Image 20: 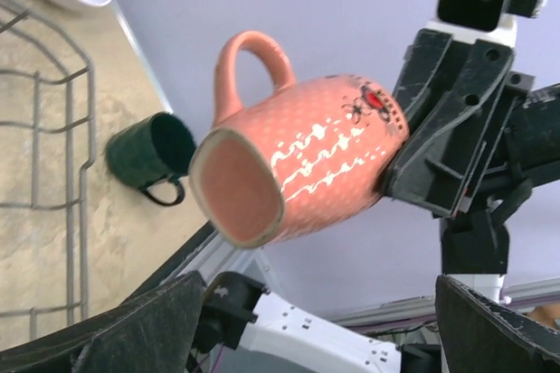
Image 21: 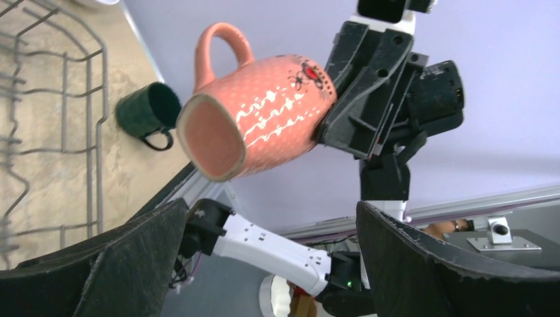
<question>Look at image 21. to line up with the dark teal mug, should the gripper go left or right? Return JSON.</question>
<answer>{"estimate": "left"}</answer>
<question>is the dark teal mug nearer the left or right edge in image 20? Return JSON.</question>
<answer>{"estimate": "left"}</answer>
